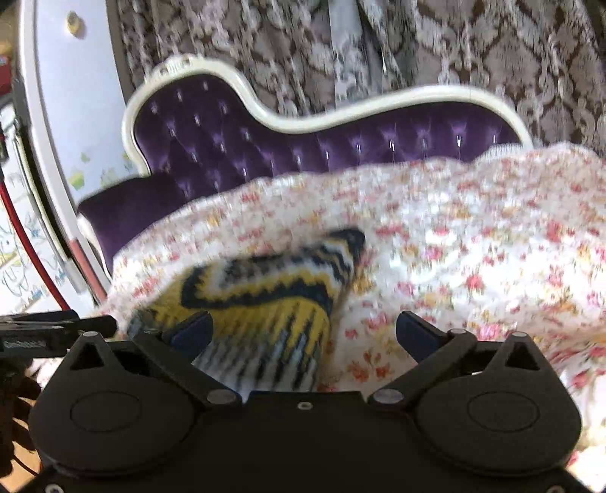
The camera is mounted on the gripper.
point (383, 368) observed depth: 20 cm
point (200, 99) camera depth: 80 cm
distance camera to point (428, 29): 50 cm
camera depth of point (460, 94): 57 cm
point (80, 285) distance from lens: 90 cm
